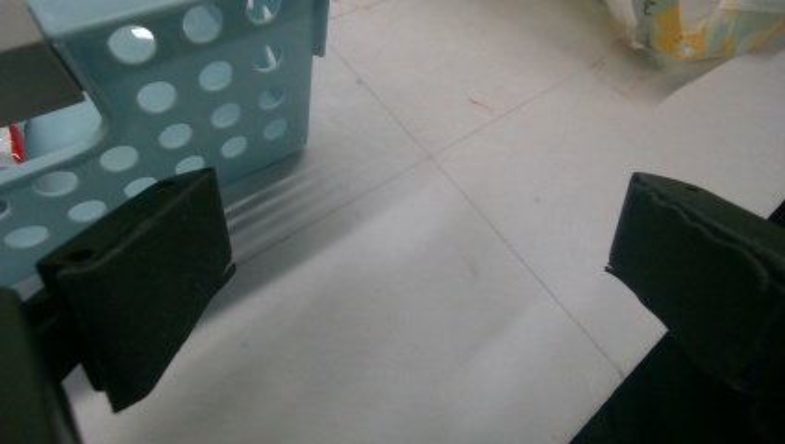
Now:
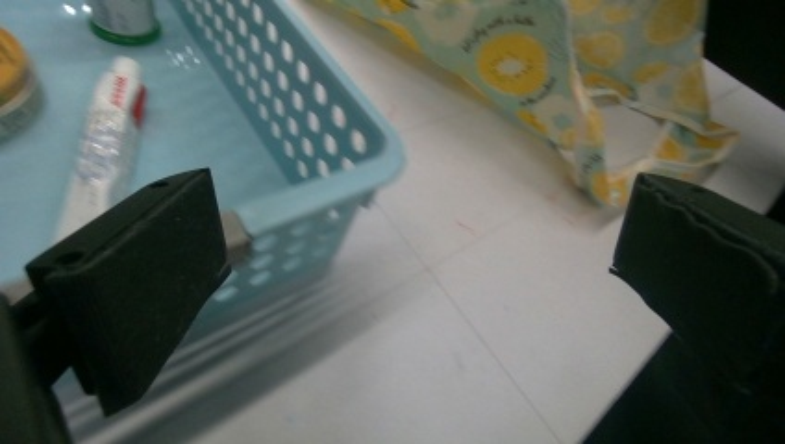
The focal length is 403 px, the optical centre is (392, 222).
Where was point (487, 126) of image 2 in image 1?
out of view
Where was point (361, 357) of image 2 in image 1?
[342, 267]
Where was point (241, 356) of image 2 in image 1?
hidden
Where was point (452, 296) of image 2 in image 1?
[463, 188]
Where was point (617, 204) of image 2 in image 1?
[689, 62]
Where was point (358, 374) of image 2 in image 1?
[337, 287]
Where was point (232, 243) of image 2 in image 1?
[14, 49]
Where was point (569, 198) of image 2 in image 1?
[621, 64]
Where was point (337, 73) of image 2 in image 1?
out of view
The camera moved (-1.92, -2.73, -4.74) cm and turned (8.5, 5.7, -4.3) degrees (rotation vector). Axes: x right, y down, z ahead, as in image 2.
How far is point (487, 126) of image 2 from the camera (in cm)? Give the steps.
Match in image 1: out of view, so can't triangulate
Depth by eye ~ 31.1 cm
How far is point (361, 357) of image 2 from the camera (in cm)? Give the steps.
Match in image 1: (342, 267)
Lens distortion: small
Corrected for the turn = (342, 267) rotated by (-8.5, -5.7, 4.3) degrees = (293, 325)
Disparity in x = 293 - 361 = -68 px
Pixels from centre = 293 - 392 = -99 px
Depth = (focal length * move right - pixels from centre * move ahead) / disparity = (403 * (-1.92) - (-99) * (-4.74)) / (-68) = (-773.76 - 469.26) / (-68) = -1243.02 / (-68) = 18.3 cm
